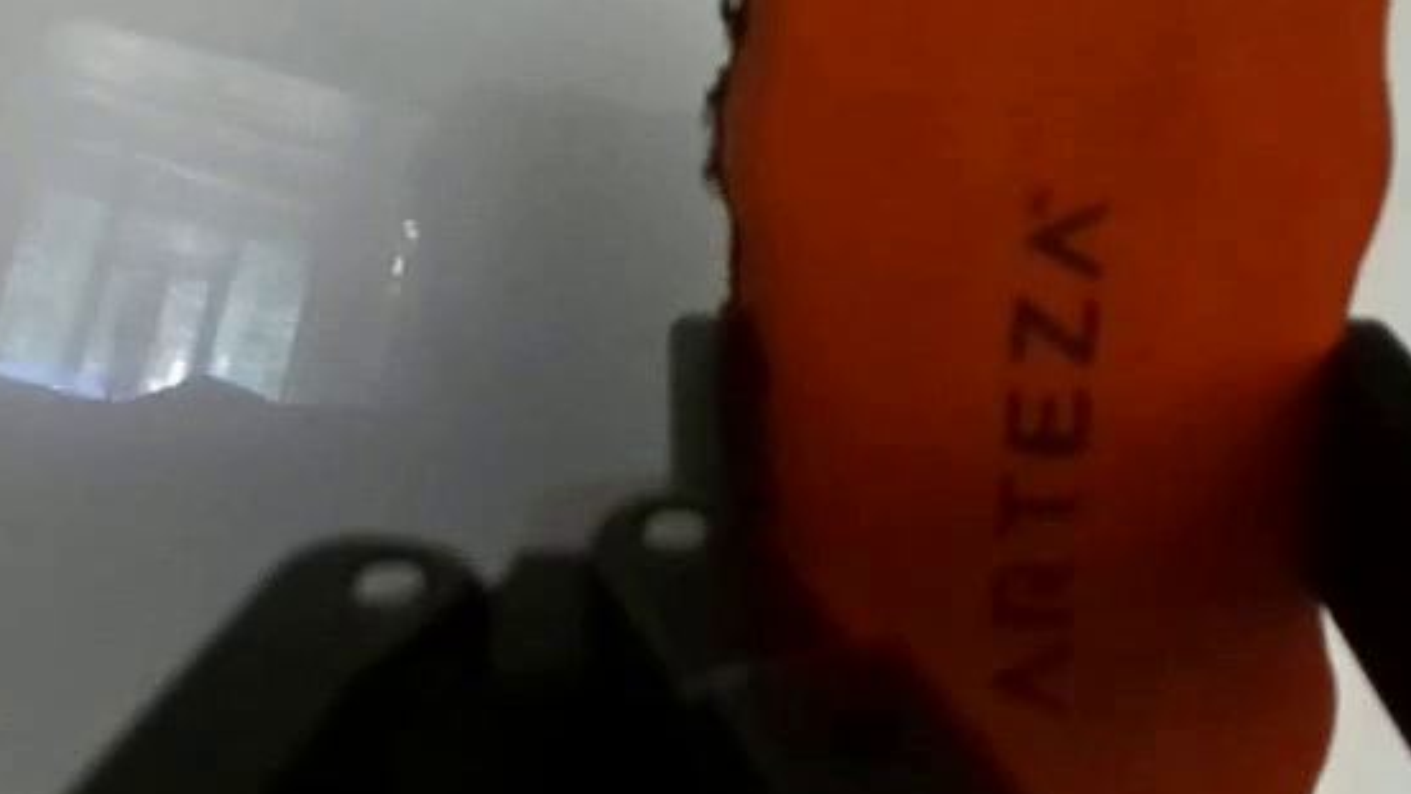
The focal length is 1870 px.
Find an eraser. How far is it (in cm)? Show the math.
Position in the image: (1075, 307)
Edges: (729, 301), (1341, 328)
Span in pixels = sqrt((1341 - 729)^2 + (328 - 301)^2) = 613 px
True span ≈ 5.0 cm
Distance = focal length * true span / span in pixels = 1870 * 5.0 / 613 = 15.3 cm
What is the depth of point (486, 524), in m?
0.245
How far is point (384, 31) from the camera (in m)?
0.240
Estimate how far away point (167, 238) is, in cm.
23.3
